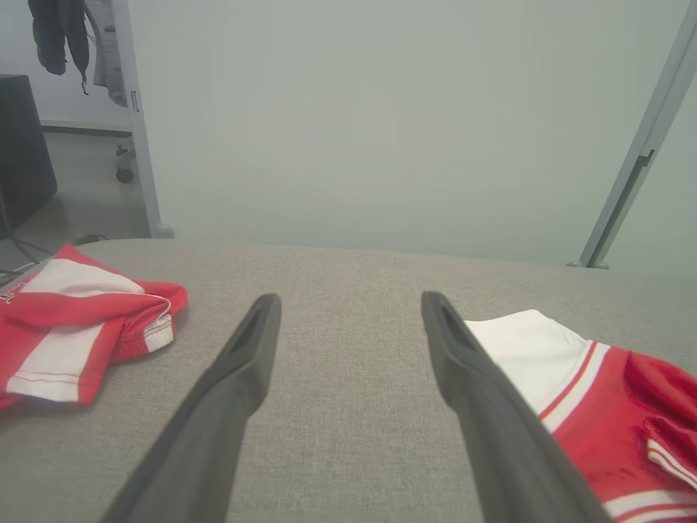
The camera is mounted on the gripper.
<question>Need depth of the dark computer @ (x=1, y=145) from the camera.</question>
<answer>119 centimetres</answer>
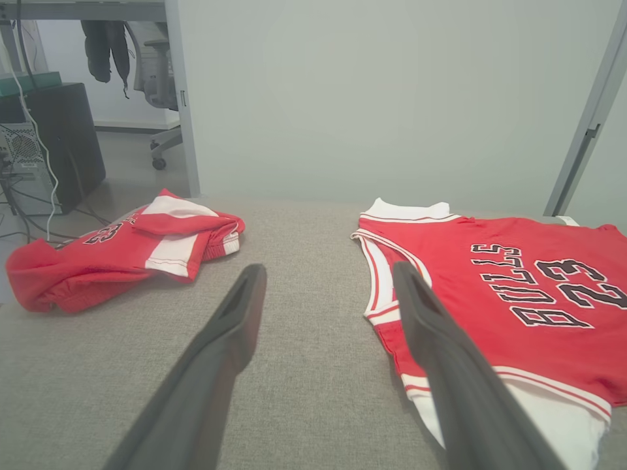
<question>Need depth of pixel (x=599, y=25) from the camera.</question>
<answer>66 centimetres</answer>
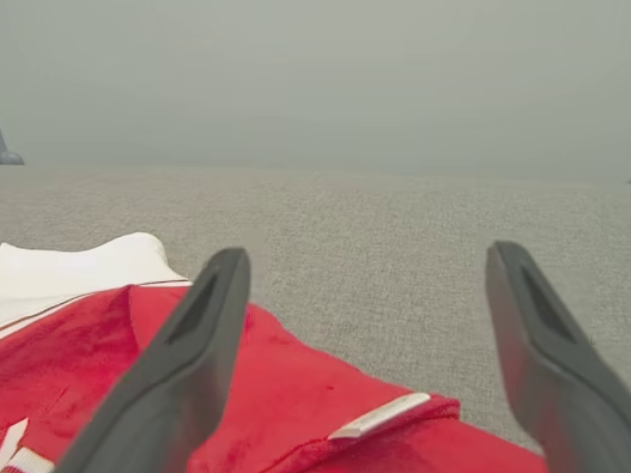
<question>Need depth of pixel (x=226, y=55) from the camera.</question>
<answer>79 centimetres</answer>
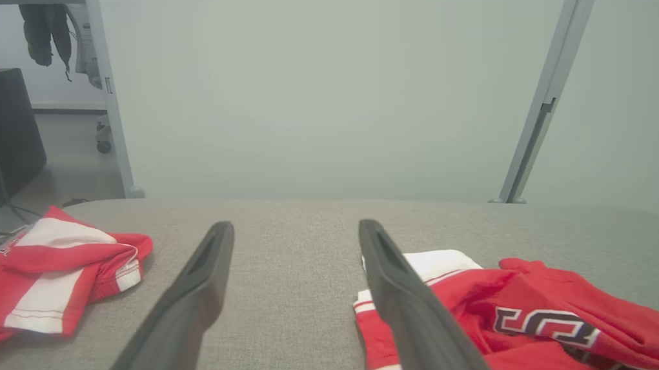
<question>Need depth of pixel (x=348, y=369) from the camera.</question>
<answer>23 centimetres</answer>
